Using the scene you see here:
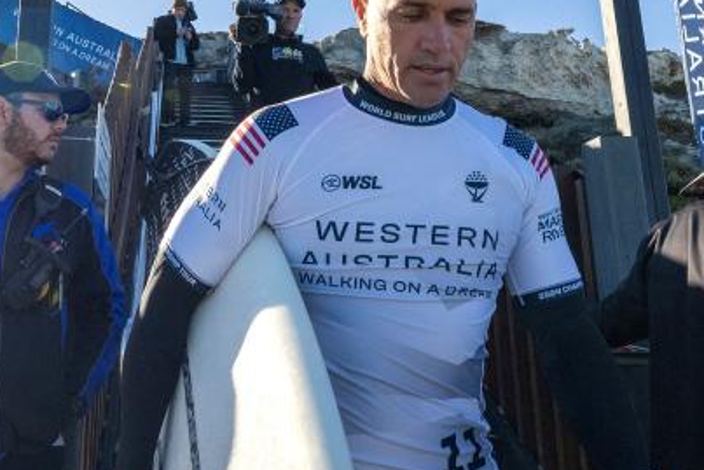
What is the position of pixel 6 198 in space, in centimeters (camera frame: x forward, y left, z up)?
(286, 110, 12)

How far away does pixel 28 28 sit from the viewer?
15.2 ft

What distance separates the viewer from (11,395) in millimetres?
2599

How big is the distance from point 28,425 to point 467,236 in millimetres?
1492

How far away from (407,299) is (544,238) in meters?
0.40

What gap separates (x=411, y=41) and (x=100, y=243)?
5.09ft

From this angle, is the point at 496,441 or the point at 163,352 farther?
the point at 496,441

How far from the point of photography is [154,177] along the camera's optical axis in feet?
20.5

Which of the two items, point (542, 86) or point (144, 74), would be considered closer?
point (144, 74)

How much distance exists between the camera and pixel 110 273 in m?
3.01

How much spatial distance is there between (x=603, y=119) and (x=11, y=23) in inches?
568

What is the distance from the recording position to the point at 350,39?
25.2 metres

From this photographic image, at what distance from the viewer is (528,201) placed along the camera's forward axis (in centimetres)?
203

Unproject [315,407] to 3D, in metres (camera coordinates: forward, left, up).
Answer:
(1.43, 0.06, -0.28)

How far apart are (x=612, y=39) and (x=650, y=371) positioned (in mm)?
3896

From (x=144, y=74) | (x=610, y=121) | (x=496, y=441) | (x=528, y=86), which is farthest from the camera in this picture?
(x=528, y=86)

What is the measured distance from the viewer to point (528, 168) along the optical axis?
6.79 ft

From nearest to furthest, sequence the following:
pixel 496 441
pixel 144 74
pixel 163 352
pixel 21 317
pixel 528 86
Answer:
pixel 163 352 → pixel 21 317 → pixel 496 441 → pixel 144 74 → pixel 528 86

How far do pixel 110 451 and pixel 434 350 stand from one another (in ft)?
9.43

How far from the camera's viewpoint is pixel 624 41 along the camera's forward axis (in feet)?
18.3

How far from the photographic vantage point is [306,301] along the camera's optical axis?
1.87 metres

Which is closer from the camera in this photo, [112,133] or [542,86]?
[112,133]

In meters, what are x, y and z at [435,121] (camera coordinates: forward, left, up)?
(1.97, -0.19, 0.26)
